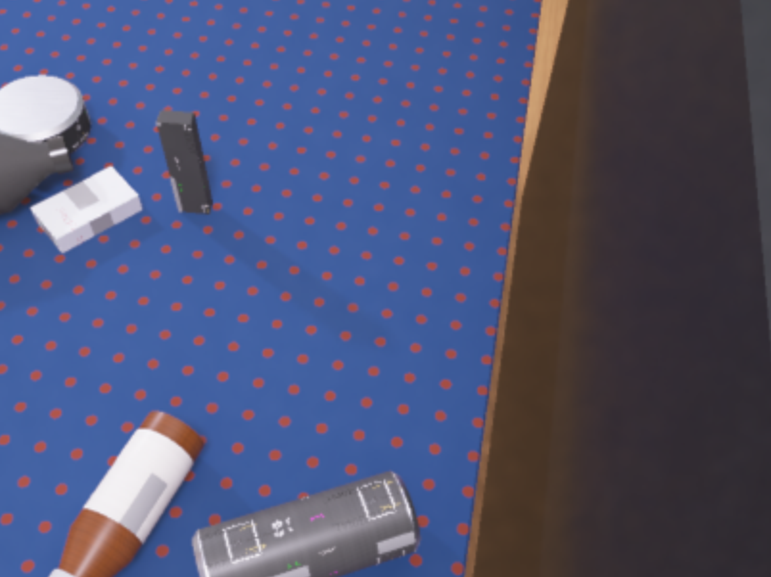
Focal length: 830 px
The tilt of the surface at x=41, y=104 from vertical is 90°.
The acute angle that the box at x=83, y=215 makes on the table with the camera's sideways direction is 41°.
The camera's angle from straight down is 38°.
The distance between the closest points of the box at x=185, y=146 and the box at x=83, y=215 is 3 cm.
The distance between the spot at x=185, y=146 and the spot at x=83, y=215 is 11 cm.
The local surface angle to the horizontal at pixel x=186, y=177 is 90°.
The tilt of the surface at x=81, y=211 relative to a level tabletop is 2°.
